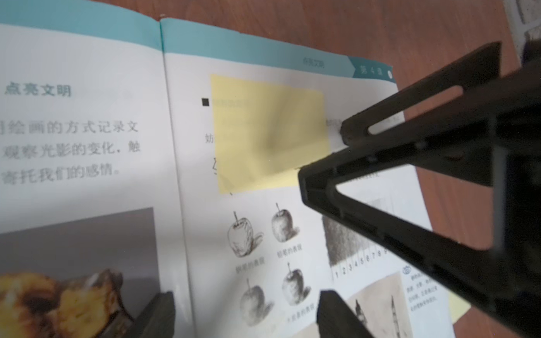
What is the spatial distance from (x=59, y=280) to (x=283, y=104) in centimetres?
11.9

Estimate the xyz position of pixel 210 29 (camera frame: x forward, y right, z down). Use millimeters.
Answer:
(122, -30, -65)

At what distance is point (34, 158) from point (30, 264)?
3.1cm

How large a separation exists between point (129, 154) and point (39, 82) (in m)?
0.037

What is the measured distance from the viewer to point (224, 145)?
0.120 metres

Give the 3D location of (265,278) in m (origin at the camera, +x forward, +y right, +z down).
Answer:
(0.128, -0.003, 0.048)

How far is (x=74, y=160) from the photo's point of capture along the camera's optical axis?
86 mm

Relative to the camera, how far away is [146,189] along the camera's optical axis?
99 mm

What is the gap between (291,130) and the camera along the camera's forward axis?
14.6 cm

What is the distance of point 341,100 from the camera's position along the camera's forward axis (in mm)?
174

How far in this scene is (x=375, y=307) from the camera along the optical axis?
172 mm

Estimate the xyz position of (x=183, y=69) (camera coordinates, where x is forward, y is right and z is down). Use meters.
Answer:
(0.112, -0.040, -0.042)

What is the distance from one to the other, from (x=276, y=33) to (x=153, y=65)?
0.247ft

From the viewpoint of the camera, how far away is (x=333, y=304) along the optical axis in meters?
0.092

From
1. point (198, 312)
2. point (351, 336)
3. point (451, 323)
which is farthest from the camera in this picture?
point (451, 323)

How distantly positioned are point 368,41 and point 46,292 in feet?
0.746

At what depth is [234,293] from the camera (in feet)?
0.387

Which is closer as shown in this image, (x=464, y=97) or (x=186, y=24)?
(x=464, y=97)

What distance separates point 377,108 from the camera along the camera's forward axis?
6.07 inches

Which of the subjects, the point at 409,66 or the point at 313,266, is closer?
the point at 313,266

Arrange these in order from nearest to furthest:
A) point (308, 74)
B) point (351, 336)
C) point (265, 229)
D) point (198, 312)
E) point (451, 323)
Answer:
point (351, 336) → point (198, 312) → point (265, 229) → point (308, 74) → point (451, 323)

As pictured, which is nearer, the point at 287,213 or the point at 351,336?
the point at 351,336
